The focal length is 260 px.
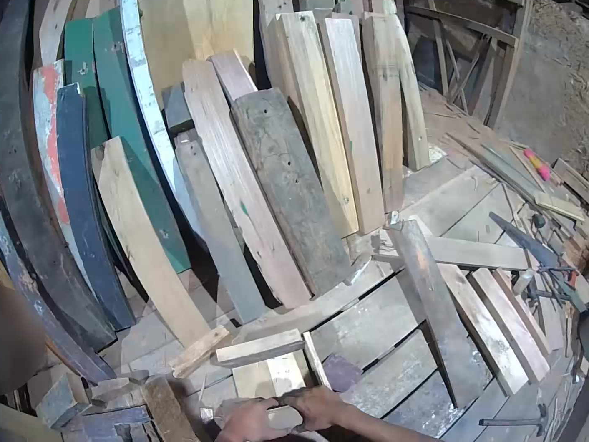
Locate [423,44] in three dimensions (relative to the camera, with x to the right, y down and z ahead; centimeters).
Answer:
(92.0, -136.0, 142.1)

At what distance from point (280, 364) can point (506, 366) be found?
71.1cm

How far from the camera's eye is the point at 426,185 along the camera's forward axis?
3.449 feet

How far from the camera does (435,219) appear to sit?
3.101ft

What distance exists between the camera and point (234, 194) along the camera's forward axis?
628 millimetres

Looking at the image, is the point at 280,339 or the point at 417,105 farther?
the point at 417,105

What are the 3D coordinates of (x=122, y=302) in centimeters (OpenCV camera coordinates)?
(-55.8, 24.7, 65.0)

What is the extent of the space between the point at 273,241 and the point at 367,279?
1.141ft

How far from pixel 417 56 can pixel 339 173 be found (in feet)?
5.182

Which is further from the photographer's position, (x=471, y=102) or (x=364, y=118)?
(x=471, y=102)

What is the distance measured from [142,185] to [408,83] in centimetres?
105.4

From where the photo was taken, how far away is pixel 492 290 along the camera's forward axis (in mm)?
661

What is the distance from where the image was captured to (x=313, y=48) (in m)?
0.623

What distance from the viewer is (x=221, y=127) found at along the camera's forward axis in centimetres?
61.4

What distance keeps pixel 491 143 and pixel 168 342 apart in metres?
1.851

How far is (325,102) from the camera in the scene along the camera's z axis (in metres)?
0.700

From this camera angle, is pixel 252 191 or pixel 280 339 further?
pixel 252 191

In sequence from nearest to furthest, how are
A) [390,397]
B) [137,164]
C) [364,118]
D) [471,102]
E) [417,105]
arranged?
[390,397] < [137,164] < [364,118] < [417,105] < [471,102]

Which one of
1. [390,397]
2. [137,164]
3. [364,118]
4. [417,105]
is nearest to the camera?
[390,397]

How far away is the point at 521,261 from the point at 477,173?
566 millimetres

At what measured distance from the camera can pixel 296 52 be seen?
614mm

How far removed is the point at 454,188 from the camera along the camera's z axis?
1.023 m

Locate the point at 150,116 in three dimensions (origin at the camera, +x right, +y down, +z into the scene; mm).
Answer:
(-388, -273, 562)
